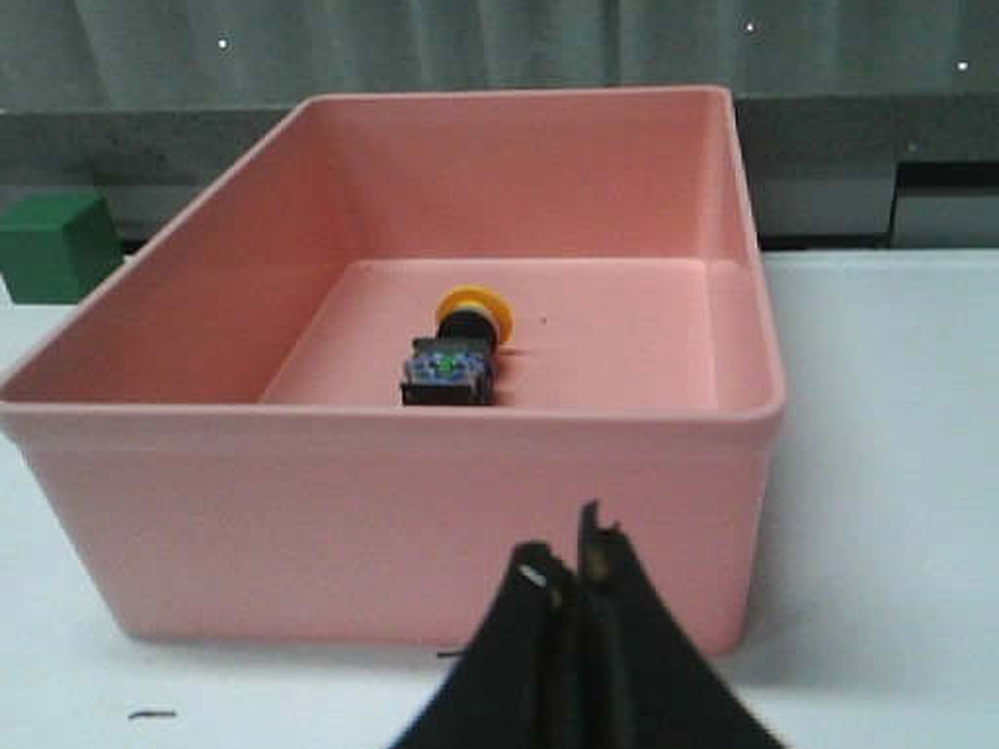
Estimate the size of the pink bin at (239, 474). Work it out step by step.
True span ≈ 23.8 cm
Opposite edges: (31, 353), (782, 371)
Span in the image = √((782 − 31)² + (371 − 353)²) = 751 px
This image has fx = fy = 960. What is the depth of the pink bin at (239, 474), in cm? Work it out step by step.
Depth = focal length × true span / span in the image = 960 × 23.8 / 751 = 30.4 cm
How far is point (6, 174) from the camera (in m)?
0.608
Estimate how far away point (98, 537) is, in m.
0.311
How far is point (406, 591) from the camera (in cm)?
31.2
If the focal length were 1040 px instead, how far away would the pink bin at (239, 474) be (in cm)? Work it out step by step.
Depth = focal length × true span / span in the image = 1040 × 23.8 / 751 = 33.0 cm
